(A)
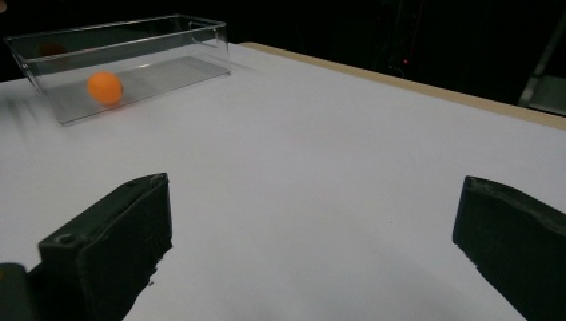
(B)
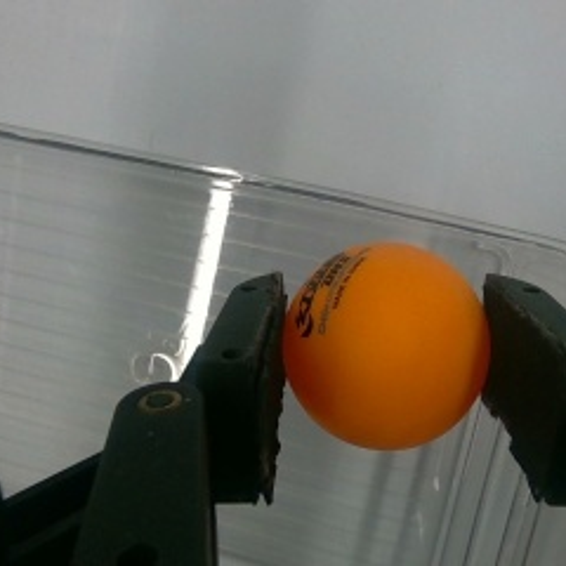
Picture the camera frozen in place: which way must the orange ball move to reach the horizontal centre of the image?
left

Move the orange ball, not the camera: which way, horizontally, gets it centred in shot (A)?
right

